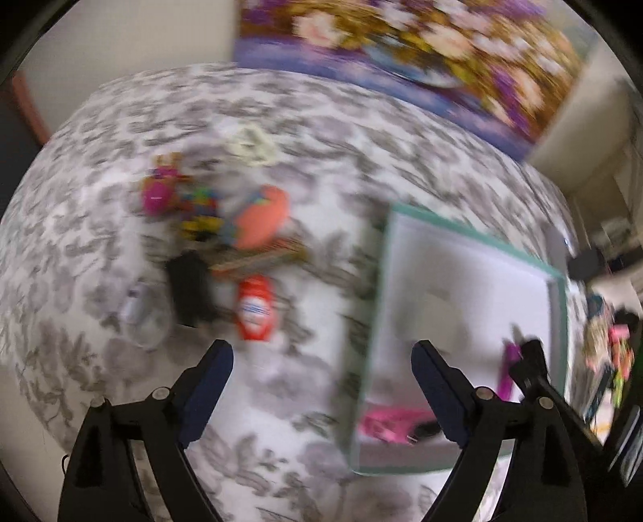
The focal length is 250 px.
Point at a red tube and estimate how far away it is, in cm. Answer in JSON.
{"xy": [254, 309], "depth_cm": 18.1}
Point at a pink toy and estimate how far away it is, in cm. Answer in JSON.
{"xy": [392, 425], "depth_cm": 14.2}
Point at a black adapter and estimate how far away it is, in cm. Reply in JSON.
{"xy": [191, 287], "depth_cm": 16.0}
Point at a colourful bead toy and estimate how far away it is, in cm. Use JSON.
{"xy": [203, 213], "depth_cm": 18.4}
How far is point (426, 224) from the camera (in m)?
0.228
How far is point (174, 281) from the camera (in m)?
0.159
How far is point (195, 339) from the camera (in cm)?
18.4
